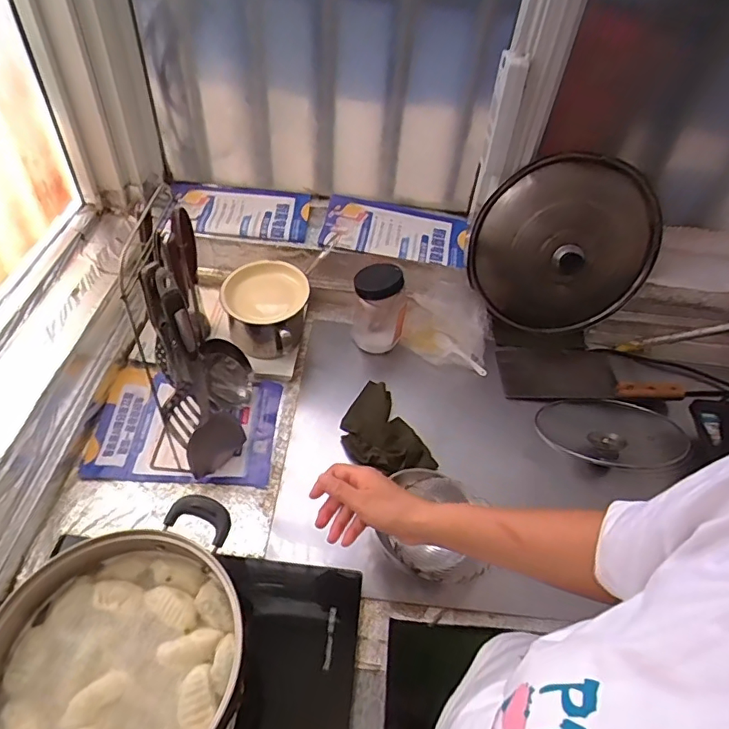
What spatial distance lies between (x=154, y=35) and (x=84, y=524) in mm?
798

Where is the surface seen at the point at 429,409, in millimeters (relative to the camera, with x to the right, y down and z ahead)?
(114, 79, 906)

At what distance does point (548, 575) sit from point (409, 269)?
0.630 metres

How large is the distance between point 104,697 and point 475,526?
15.17 inches

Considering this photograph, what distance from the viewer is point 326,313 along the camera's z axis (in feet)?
3.413

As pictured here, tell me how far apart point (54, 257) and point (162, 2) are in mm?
454

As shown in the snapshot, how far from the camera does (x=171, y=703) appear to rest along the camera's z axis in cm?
49.2

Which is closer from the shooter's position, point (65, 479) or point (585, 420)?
point (65, 479)

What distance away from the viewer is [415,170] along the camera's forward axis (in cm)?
99.5

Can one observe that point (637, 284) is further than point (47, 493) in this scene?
Yes

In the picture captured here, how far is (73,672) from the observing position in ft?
1.637

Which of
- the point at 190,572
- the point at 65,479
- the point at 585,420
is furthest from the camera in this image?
the point at 585,420

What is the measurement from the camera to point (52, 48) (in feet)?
2.572

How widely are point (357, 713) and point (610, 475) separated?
49.8 cm

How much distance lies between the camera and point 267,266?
3.040 ft

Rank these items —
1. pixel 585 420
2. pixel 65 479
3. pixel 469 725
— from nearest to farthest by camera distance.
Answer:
pixel 469 725 → pixel 65 479 → pixel 585 420

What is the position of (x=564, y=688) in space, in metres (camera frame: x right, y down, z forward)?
(0.117, 0.189, 0.304)

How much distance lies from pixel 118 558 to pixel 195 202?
2.338 ft

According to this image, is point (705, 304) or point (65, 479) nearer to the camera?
point (65, 479)

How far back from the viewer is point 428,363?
96.8cm

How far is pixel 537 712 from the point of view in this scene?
30.8cm

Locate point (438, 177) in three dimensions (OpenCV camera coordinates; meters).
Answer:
(0.143, -0.360, 1.000)

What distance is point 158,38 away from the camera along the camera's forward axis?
2.908 ft
